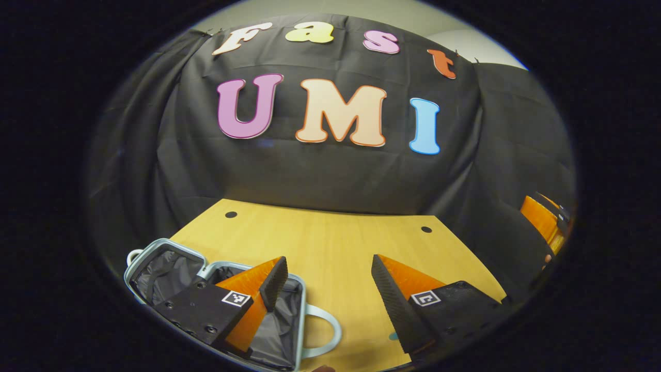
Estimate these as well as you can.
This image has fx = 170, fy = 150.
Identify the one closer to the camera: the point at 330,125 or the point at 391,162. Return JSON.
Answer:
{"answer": "point at 330,125"}
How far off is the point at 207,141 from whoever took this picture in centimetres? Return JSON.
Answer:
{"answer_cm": 54.7}
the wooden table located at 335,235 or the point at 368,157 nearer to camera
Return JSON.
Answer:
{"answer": "wooden table located at 335,235"}
